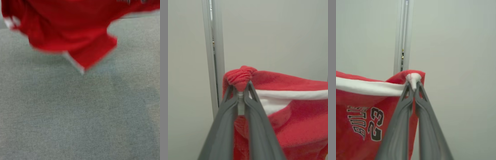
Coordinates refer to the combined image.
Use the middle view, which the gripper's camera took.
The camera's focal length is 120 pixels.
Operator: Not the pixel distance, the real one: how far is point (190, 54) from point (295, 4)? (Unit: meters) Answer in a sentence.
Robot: Going straight from point (190, 54) to point (295, 4) covers 0.639 meters.
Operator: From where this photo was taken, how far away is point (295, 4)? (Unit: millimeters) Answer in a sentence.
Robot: Looking through the camera, point (295, 4) is about 686 millimeters away.
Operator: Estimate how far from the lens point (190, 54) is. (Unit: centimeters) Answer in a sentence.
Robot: Along the camera's viewing axis, point (190, 54) is 44.9 centimeters out.
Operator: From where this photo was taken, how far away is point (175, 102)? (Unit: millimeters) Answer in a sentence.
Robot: From the viewpoint of this photo, point (175, 102) is 459 millimeters away.
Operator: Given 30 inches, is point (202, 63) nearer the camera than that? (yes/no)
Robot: Yes
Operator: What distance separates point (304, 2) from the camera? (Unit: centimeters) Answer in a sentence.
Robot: From the viewpoint of this photo, point (304, 2) is 72.3 centimeters away.
